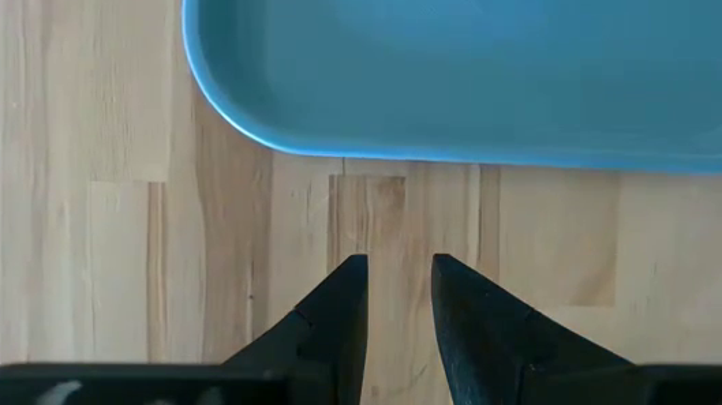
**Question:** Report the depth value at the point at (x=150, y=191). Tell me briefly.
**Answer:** Somewhere near 9.6 inches.

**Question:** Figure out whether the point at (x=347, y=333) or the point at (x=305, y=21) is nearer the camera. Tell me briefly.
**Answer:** the point at (x=347, y=333)

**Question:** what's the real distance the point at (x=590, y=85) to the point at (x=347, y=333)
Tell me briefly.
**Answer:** Approximately 10.1 inches.

